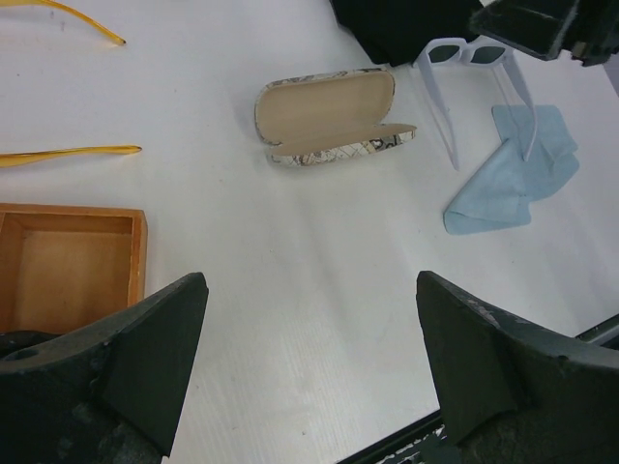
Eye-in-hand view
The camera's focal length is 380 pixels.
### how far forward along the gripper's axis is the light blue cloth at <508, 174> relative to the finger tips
About 277 mm

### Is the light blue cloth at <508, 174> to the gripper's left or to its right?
Right

